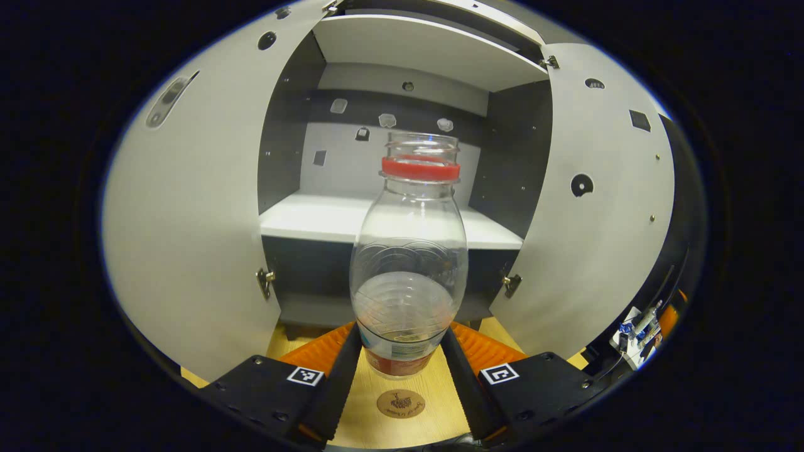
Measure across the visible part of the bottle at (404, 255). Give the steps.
Real size ≈ 5.4 cm
Opposite edges: (352, 251), (467, 261)
Apparent size = √((467 - 352)² + (261 - 251)²) = 115 px
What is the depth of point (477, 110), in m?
0.464
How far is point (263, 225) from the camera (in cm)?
23.3
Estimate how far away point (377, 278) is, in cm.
8.5
